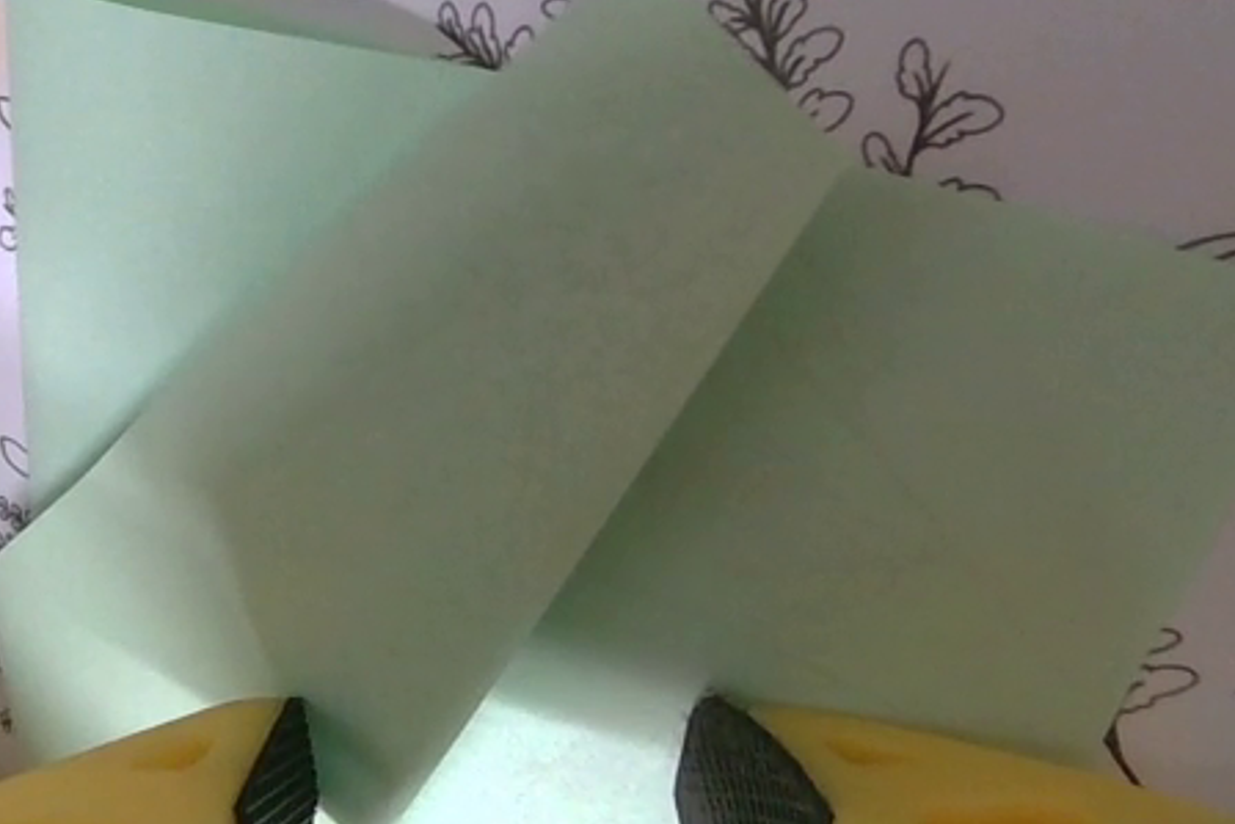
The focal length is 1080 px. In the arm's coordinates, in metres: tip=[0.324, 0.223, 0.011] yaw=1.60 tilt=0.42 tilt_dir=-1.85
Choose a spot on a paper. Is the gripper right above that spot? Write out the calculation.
Paper: at (370, 478)
Going straight down, the gripper lands at: (543, 718)
Offset right in the picture ≈ -0.014 m
Offset up in the picture ≈ 0.024 m
Picture right, in the arm's axes = (cos(yaw), sin(yaw)) = (cos(1.60), sin(1.60)) = (-0.029, 1.000)
Picture up, in the arm's axes = (-sin(yaw), cos(yaw)) = (-1.000, -0.029)
Move = offset right · picture right + offset up · picture up = -0.014 · (-0.029, 1.000) + 0.024 · (-1.000, -0.029) = (-0.024, -0.015) m
Goal = tip + move = (0.324, 0.223) + (-0.024, -0.015) = (0.300, 0.208) m
Length of the move = √((-0.024)² + (-0.015)²) = 0.028 m
Lined up (within 0.02 m)? 0.028 ≥ 0.02, so no
